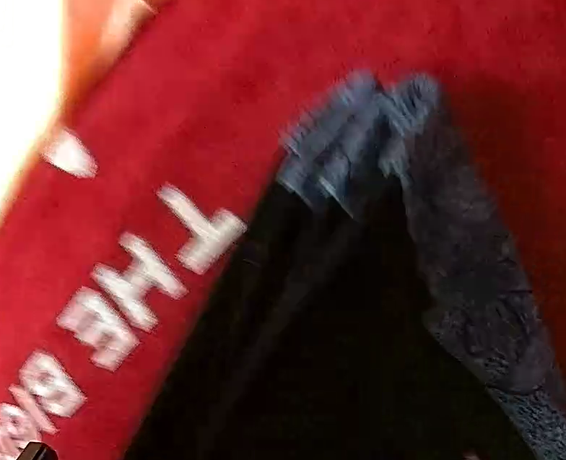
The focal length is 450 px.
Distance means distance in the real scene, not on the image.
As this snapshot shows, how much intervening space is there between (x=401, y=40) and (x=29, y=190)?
0.189 metres

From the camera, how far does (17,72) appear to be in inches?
7.50

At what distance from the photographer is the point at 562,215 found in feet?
0.498

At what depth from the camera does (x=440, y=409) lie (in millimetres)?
154

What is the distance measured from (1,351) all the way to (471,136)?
272 millimetres

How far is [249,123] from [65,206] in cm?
9.8

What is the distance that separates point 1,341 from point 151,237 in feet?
0.415

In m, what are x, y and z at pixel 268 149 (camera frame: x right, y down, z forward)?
(-0.005, -0.033, 0.179)

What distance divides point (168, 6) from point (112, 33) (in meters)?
0.029

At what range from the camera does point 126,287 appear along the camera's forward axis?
194 mm

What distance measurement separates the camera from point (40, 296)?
20.6cm

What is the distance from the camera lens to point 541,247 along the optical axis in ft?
0.509

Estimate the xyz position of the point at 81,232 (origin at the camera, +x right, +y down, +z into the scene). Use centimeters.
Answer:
(-9.5, -0.1, 19.8)

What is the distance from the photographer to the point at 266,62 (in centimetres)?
17.8

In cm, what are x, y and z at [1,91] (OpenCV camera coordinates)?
(-14.4, -8.3, 19.6)

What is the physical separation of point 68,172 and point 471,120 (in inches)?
7.11

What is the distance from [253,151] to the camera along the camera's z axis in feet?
0.591

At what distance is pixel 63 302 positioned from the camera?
203 mm
